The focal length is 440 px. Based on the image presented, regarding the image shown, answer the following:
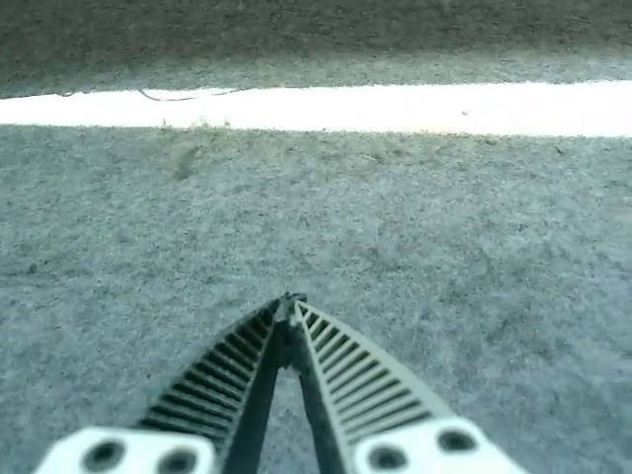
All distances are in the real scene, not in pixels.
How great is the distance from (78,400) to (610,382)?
22.8cm

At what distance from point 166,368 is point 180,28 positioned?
287 millimetres

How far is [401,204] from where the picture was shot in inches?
9.88

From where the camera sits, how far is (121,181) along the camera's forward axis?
26.4cm

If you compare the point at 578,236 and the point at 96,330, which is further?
the point at 578,236

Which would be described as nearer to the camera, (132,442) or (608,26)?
(132,442)

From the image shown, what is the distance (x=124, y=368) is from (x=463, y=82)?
0.923 feet

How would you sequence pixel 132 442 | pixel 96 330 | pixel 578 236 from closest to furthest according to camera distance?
pixel 132 442 < pixel 96 330 < pixel 578 236

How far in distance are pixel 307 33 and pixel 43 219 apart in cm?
23.9

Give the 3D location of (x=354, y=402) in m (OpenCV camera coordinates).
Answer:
(0.007, 0.032, 0.088)

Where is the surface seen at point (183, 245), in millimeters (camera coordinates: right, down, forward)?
(-70, 4, 236)

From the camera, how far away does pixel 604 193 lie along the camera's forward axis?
25.5 cm

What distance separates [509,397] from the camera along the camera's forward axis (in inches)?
7.43

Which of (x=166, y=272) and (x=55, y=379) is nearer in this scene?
(x=55, y=379)

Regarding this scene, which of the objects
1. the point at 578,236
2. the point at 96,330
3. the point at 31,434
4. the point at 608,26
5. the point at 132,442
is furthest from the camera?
the point at 608,26

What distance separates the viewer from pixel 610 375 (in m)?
0.193

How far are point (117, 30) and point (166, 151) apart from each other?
0.158 m

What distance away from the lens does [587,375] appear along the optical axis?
194 mm

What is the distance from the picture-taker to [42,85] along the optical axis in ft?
1.054

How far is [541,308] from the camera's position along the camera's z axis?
0.697 ft

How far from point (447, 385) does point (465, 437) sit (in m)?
0.125

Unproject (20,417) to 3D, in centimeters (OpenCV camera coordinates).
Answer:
(-12.4, 7.5, 18.5)

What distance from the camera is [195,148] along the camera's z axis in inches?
11.02
